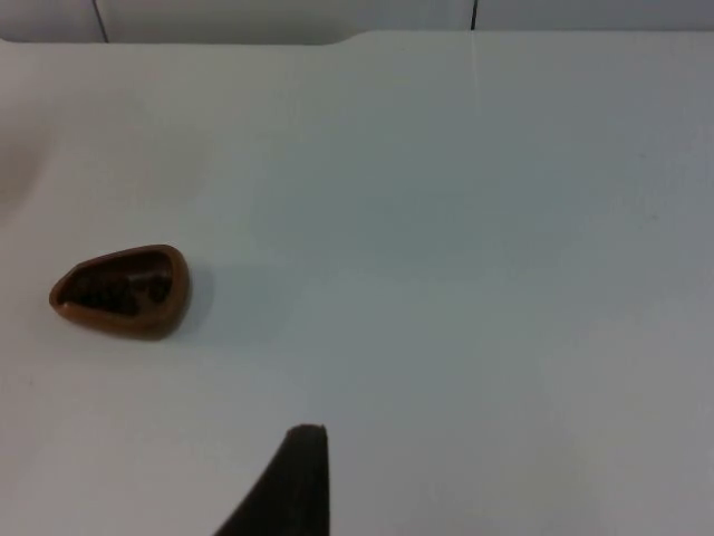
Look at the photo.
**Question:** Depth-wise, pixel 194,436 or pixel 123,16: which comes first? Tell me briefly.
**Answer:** Pixel 194,436, I think.

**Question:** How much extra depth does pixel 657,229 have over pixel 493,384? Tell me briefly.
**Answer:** Roughly 88 mm.

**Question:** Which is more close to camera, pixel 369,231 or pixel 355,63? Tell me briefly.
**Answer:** Looks like pixel 369,231.

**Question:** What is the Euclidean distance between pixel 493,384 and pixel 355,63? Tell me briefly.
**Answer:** 390 mm

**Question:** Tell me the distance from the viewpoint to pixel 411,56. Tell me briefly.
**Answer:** Estimated at 694 mm.

